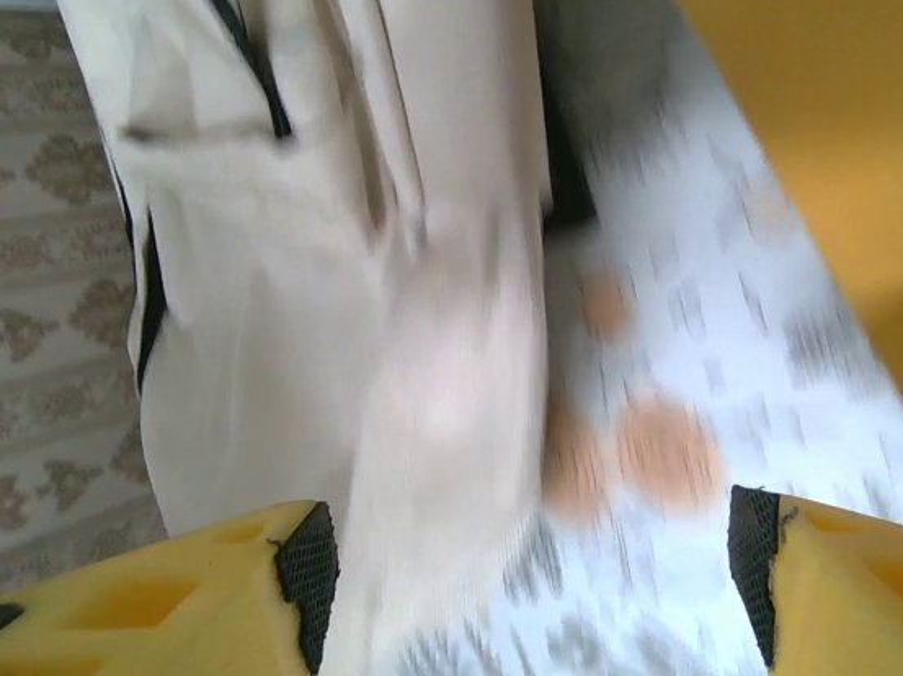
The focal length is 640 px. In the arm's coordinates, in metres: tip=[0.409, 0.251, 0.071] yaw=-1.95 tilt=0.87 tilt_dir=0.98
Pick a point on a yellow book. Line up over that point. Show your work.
Yellow book: pixel (849, 106)
Going straight down, the gripper lands at: (747, 403)
Gap right in the picture: about 0.020 m
Gap up in the picture: about 0.058 m
Picture right, in the arm's axes = (cos(yaw), sin(yaw)) = (cos(-1.95), sin(-1.95)) = (-0.370, -0.929)
Picture up, in the arm's axes = (-sin(yaw), cos(yaw)) = (0.929, -0.370)
Move = gap right * picture right + gap up * picture up = 0.020 * (-0.370, -0.929) + 0.058 * (0.929, -0.370) = (0.046, -0.040) m
Goal = tip + move = (0.409, 0.251) + (0.046, -0.040) = (0.455, 0.211) m
Distance to move = sqrt(0.046^2 + (-0.040)^2) = 0.061 m
Already lined up (within 0.02 m)? 0.061 >= 0.02, so no
